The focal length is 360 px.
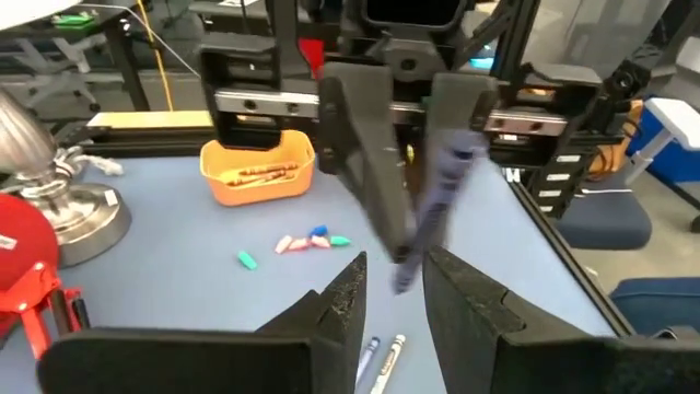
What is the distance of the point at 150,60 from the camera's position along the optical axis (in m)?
2.586

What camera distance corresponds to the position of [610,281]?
1.395 metres

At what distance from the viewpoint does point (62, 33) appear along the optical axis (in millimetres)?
1471

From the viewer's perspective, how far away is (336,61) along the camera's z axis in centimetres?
15.9

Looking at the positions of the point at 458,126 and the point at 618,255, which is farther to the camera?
the point at 618,255

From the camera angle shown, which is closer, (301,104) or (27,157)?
(301,104)

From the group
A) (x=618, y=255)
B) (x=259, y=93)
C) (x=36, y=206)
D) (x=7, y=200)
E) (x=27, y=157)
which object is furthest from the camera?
(x=618, y=255)

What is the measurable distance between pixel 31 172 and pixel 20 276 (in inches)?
4.54

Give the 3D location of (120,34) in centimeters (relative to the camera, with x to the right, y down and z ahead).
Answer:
(-117.1, -83.7, 176.5)

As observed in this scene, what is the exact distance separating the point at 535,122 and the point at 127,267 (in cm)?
45.0

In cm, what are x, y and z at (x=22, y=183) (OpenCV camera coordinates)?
(-37.1, -1.9, 39.3)

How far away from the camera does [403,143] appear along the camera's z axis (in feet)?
0.607

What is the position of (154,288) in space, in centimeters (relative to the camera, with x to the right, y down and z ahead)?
(-22.4, 9.9, 39.7)

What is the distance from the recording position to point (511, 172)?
58.4cm

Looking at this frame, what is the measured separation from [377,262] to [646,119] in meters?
1.236

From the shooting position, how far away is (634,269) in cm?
145.5

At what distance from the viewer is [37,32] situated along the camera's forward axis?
4.713ft

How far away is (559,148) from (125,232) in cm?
49.7

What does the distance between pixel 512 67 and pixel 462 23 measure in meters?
0.462

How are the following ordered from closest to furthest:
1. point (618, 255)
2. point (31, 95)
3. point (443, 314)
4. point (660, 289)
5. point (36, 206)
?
point (443, 314) < point (36, 206) < point (660, 289) < point (618, 255) < point (31, 95)

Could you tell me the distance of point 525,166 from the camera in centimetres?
20.4

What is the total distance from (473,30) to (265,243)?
434 millimetres

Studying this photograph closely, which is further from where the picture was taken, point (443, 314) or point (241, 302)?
point (241, 302)
